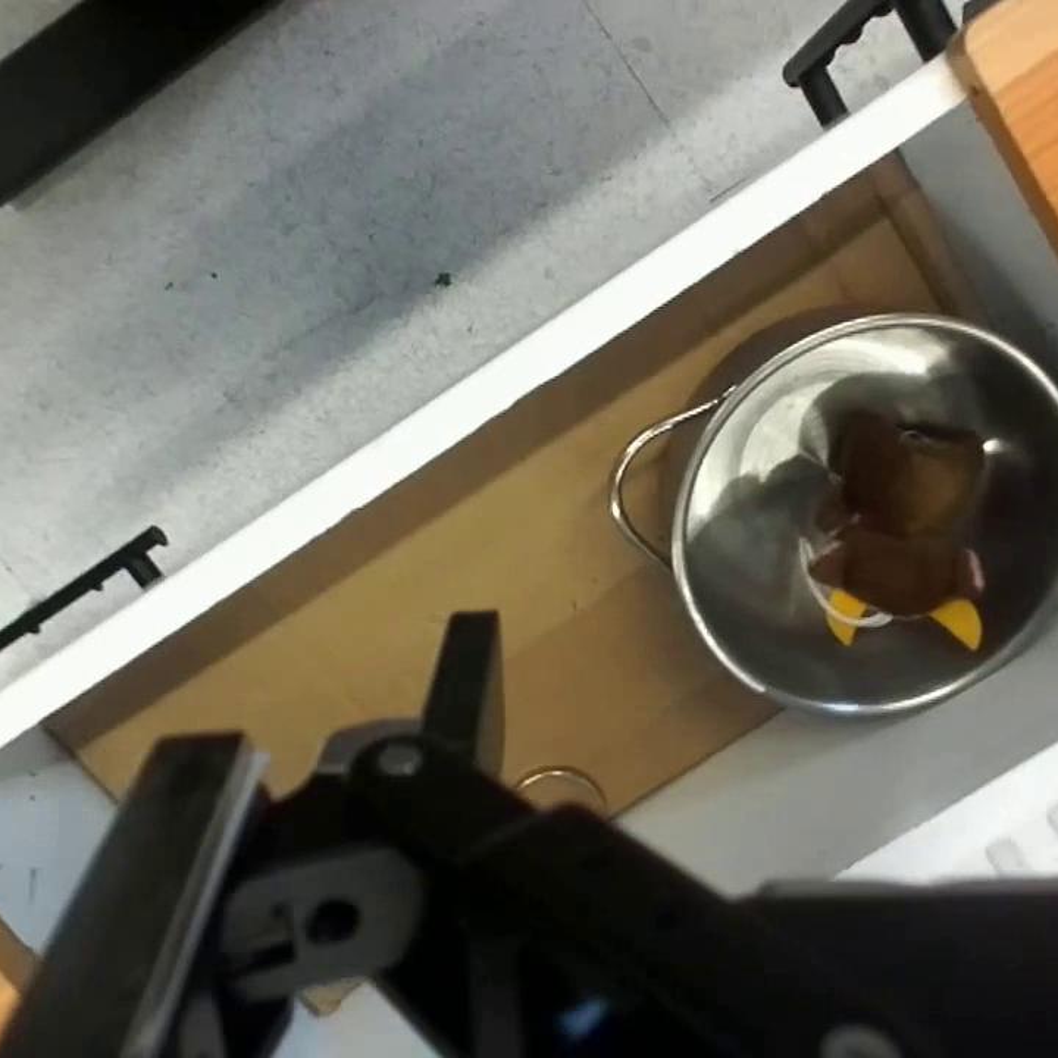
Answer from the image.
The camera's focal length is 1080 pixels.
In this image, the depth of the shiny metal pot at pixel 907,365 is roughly 12.5 in.
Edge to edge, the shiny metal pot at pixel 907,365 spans 4.7 in.
